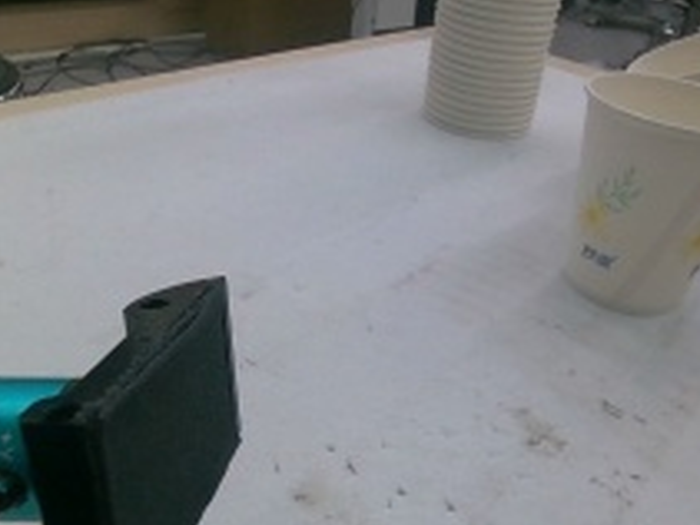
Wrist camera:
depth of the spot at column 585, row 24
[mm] About 3537 mm
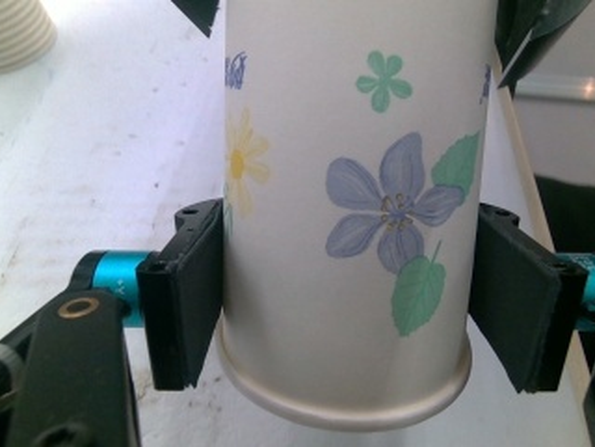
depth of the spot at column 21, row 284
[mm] About 201 mm
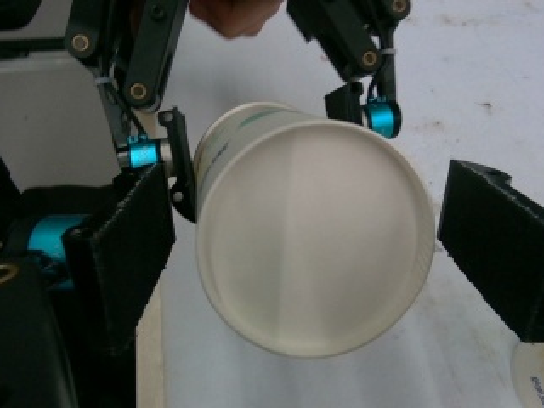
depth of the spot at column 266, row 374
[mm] About 181 mm
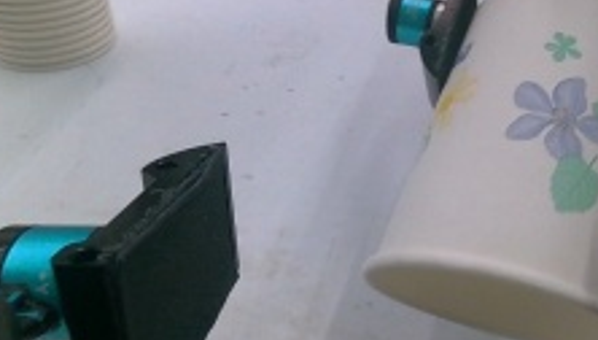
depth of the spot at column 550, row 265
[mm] About 104 mm
